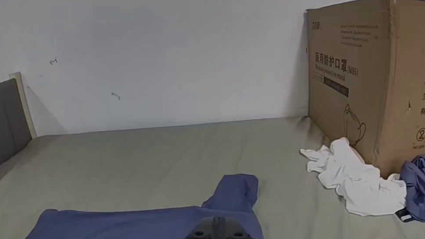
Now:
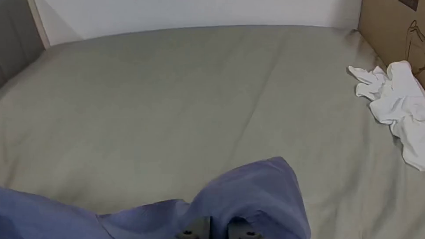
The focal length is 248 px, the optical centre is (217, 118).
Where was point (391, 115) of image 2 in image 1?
[335, 180]
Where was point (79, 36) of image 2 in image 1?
[65, 130]
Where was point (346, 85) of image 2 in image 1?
[300, 164]
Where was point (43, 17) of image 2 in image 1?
[31, 108]
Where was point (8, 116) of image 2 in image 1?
[10, 198]
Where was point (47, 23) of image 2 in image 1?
[35, 114]
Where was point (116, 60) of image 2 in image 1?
[106, 156]
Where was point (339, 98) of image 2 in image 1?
[293, 175]
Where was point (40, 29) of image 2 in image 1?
[28, 120]
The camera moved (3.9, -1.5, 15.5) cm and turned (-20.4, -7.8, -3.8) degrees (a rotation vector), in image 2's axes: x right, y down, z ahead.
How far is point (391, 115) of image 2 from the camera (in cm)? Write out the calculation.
Match in image 1: (335, 180)
Lens distortion: too large to triangulate
Estimated depth ≈ 41.5 cm
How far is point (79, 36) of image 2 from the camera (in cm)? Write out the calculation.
Match in image 1: (65, 130)
Lens distortion: too large to triangulate
Estimated depth ≈ 109.0 cm
